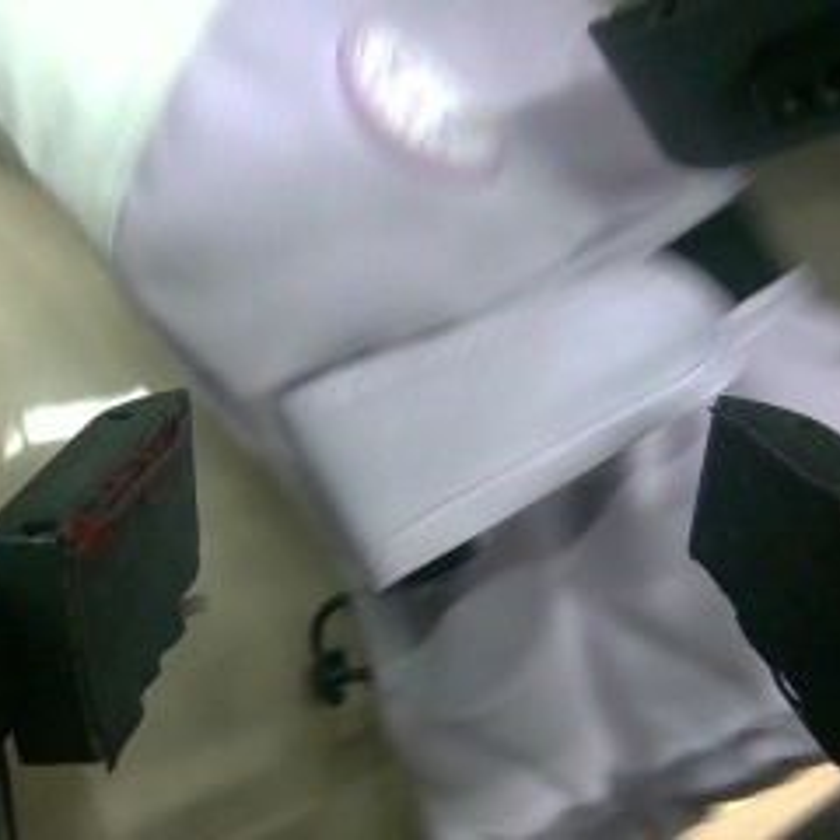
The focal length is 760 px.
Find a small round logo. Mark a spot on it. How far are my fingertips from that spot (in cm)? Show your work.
Where the fingertips would meet: pixel (443, 471), depth ≈ 11.4 cm
Small round logo: pixel (418, 106), depth ≈ 9.7 cm
Forward = object depth - fingertip depth = 9.7 - 11.4 = -1.7 cm
Right of the fingertips ≈ -0.5 cm
Down from the fingertips ≈ -4.8 cm
Straight-line distance = √(forward² + right² + down²) = √((-1.7)² + (-0.5)² + (-4.8)²) = 5.1 cm
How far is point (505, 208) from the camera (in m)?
0.098
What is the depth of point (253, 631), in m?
0.165
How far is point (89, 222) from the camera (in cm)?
10.3
